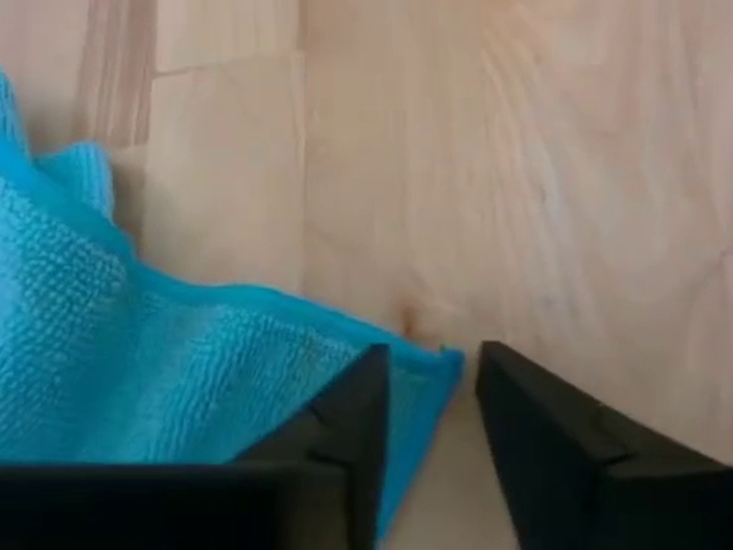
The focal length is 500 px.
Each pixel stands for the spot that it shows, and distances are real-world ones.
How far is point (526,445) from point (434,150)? 6.2 cm.
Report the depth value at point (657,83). 9.6 cm.
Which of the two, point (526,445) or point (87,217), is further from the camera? Point (87,217).
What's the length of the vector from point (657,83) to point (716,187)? 2.4 cm.
